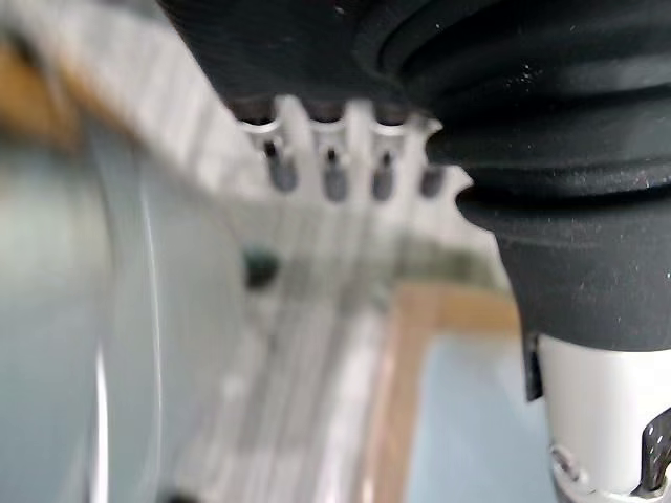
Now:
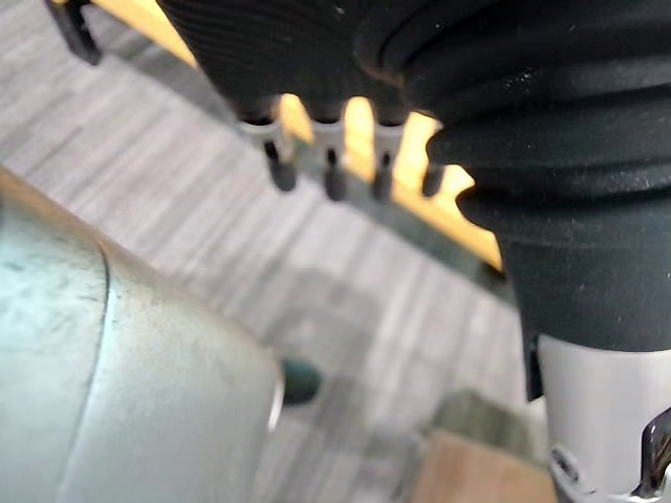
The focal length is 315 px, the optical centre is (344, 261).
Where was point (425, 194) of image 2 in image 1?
on the gripper
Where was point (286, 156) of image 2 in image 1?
on the gripper
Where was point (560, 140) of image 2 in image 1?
on the gripper
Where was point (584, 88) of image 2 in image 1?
on the gripper
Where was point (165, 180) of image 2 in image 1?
hidden
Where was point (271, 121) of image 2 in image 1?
on the gripper
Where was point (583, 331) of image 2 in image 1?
on the gripper
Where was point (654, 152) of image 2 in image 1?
on the gripper
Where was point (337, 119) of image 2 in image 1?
on the gripper
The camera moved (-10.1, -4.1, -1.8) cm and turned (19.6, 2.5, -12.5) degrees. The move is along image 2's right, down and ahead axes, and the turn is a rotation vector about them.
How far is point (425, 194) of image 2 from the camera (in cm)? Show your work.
In image 1: it moves with the camera, so can't triangulate
Depth by eye ≈ 15.8 cm
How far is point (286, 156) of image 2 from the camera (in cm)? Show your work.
In image 1: it moves with the camera, so can't triangulate
Depth by eye ≈ 14.7 cm
